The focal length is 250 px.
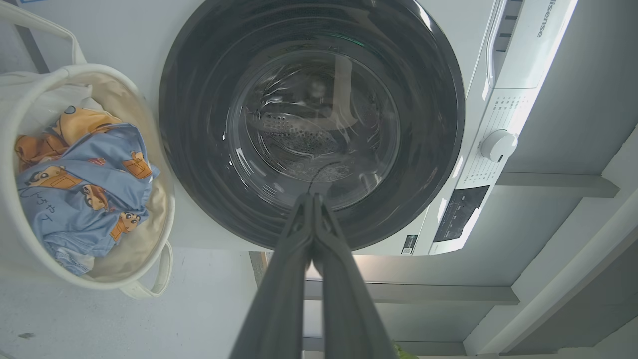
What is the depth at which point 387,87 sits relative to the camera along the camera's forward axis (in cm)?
38.6

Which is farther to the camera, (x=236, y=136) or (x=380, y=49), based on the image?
(x=236, y=136)

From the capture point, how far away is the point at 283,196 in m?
0.511

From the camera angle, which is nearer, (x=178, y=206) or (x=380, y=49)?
(x=380, y=49)

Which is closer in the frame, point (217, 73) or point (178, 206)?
point (217, 73)

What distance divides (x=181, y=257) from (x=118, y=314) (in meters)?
0.283

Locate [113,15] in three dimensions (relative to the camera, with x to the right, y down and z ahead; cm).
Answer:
(-29.2, -23.1, 33.5)

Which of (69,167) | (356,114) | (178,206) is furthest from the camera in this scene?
(178,206)

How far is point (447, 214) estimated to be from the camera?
50.9 centimetres

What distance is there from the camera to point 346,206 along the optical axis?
1.645 feet

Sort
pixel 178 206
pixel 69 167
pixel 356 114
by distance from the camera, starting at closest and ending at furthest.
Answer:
pixel 69 167, pixel 356 114, pixel 178 206

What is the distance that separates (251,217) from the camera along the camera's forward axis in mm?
495

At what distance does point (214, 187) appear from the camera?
455mm

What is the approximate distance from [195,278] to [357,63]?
997 millimetres

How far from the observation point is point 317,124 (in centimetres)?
44.8

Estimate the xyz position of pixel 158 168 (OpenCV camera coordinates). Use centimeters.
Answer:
(-29.3, -1.3, 45.1)

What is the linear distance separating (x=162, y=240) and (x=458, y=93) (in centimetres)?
54.2

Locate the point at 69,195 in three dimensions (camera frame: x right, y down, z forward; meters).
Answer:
(-0.307, 0.025, 0.292)

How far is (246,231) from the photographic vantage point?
1.654 feet

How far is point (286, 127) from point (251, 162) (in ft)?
0.329

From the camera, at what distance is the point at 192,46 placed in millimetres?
328

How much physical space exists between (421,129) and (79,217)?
0.500m

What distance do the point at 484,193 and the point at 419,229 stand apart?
148 millimetres
